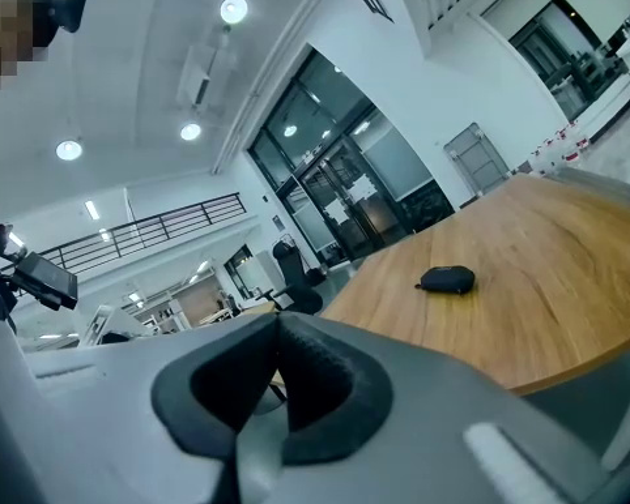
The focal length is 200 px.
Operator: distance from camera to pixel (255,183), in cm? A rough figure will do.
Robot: It's 468 centimetres away.
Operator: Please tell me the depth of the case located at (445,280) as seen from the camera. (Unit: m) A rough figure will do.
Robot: The camera is 0.43 metres from the case located at (445,280).
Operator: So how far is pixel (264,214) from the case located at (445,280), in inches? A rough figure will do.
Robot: roughly 195 inches
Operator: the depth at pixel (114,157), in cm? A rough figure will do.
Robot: Somewhere near 249 centimetres.
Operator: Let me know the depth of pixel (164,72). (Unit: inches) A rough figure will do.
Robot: Pixel (164,72) sits about 75 inches away.
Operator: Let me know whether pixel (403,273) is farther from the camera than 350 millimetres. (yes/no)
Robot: Yes
